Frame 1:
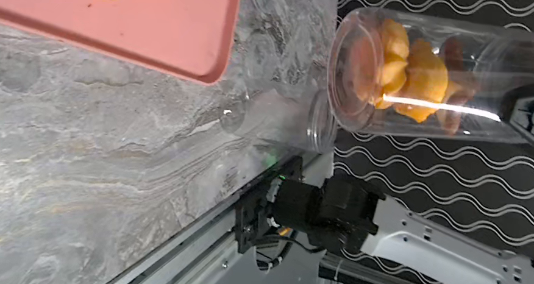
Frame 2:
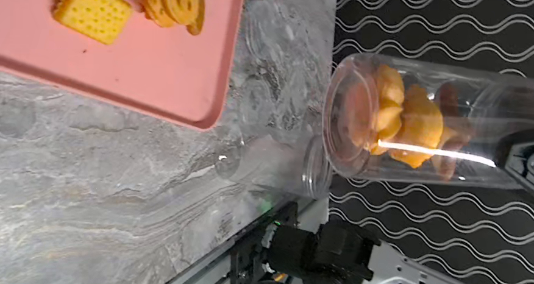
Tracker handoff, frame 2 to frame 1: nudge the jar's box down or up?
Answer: Up.
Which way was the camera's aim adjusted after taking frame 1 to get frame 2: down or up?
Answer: Up.
